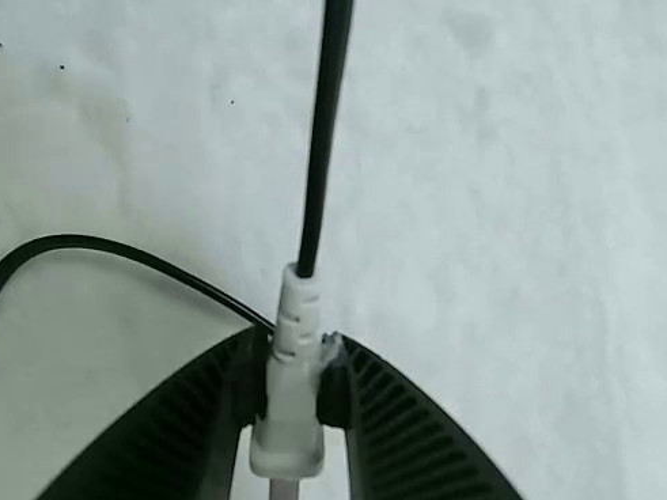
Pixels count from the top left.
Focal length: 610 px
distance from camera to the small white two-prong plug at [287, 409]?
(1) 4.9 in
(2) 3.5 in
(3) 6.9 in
(1) 4.9 in
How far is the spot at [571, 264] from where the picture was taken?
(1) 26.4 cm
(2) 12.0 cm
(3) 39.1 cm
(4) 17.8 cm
(4) 17.8 cm
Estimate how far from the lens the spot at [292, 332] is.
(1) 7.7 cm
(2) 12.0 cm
(2) 12.0 cm
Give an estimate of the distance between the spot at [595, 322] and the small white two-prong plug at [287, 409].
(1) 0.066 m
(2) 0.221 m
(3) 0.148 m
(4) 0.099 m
(4) 0.099 m
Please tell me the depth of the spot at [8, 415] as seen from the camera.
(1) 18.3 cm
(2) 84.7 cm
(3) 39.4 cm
(1) 18.3 cm
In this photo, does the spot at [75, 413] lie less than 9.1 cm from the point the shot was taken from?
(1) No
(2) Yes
(1) No
